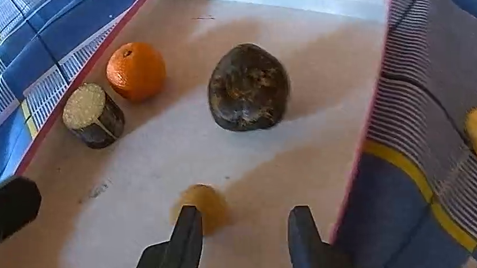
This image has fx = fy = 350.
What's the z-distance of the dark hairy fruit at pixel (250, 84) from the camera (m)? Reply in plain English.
Approximately 0.190 meters.

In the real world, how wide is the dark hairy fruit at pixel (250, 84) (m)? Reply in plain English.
0.046 meters

